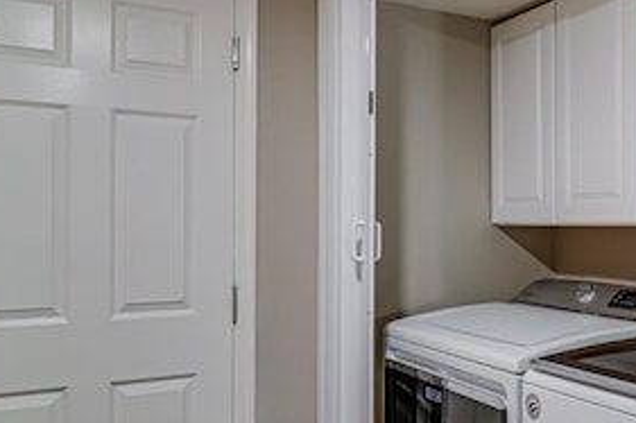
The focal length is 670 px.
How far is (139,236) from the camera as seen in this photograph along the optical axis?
2.15 m

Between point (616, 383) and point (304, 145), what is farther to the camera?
point (304, 145)

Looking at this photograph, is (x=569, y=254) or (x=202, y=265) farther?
(x=569, y=254)

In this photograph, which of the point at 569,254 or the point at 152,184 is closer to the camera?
the point at 152,184

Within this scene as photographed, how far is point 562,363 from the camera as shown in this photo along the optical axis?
1553 millimetres

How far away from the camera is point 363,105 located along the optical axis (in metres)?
2.09

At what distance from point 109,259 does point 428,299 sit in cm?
111

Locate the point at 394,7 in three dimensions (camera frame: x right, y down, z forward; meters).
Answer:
(0.30, -0.77, 2.50)

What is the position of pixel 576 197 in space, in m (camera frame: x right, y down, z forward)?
(0.87, -0.05, 2.14)

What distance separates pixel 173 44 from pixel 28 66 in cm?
40

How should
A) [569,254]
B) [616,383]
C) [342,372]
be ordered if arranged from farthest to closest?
[569,254], [342,372], [616,383]

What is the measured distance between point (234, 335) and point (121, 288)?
0.37m

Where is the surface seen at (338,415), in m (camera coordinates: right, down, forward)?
(0.08, 0.65, 2.15)

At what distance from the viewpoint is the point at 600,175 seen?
2.02m

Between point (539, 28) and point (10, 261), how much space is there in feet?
6.06

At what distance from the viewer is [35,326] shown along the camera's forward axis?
2068mm

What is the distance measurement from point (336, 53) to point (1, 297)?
119 centimetres

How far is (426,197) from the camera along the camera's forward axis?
2521mm

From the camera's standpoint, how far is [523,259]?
2.68m

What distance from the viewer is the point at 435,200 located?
8.31 ft

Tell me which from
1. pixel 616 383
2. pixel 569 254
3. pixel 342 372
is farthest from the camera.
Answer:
pixel 569 254

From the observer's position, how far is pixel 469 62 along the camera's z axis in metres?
2.61

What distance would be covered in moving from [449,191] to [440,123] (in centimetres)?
27
